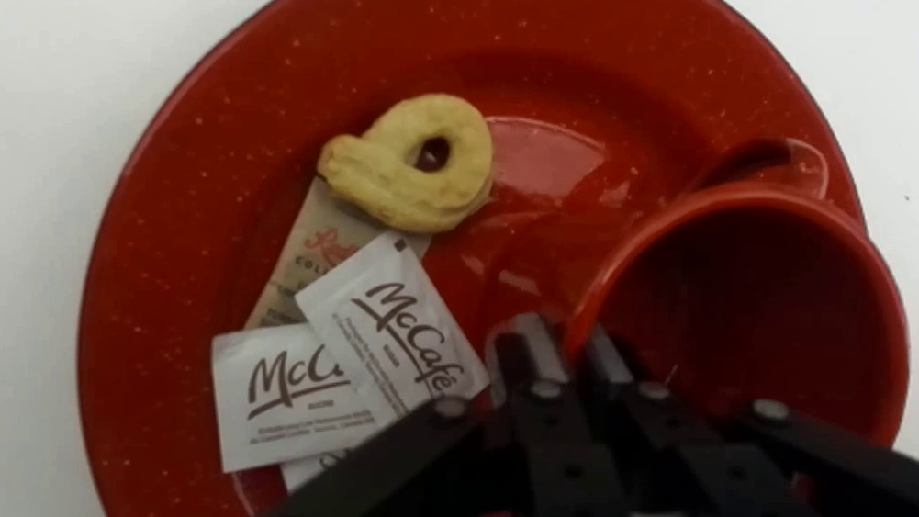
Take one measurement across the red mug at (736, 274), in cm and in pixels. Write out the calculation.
Actual span ≈ 10.8 cm
Endpoints: (521, 236), (900, 303)
Span in the image = √((900 − 521)² + (303 − 236)²) = 385 px
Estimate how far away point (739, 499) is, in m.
0.09
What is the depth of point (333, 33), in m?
0.20
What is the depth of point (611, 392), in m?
0.14
